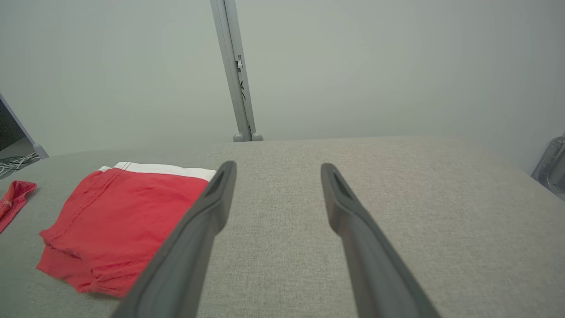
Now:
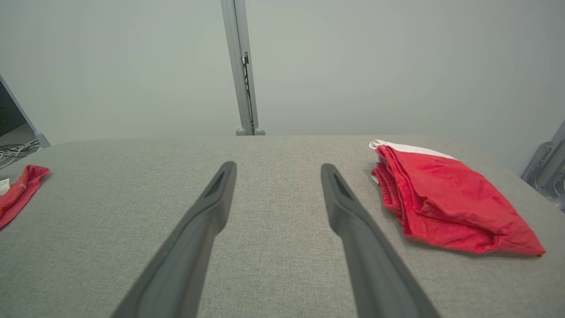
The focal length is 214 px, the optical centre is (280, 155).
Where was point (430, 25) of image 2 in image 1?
[428, 20]
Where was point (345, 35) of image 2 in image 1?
[340, 34]
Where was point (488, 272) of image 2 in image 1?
[503, 290]
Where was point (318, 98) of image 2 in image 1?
[315, 100]
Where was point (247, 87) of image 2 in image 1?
[242, 92]
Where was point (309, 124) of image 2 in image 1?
[307, 127]
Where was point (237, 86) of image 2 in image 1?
[232, 91]
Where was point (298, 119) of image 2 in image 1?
[295, 122]
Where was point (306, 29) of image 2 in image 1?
[300, 30]
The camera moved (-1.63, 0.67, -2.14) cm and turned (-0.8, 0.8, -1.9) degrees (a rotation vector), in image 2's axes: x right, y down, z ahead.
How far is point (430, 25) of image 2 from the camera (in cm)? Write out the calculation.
Match in image 1: (428, 20)
Lens distortion: small
Corrected for the turn = (428, 20) rotated by (0.8, -0.8, 1.9) degrees = (429, 22)
Shift in y = 22 - 25 = -3 px, too small to triangulate
Depth ≈ 54.7 cm
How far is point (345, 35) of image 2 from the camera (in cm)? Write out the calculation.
Match in image 1: (340, 34)
Lens distortion: small
Corrected for the turn = (340, 34) rotated by (0.8, -0.8, 1.9) degrees = (341, 33)
Shift in x = 341 - 345 = -4 px, too small to triangulate
Depth ≈ 58.6 cm
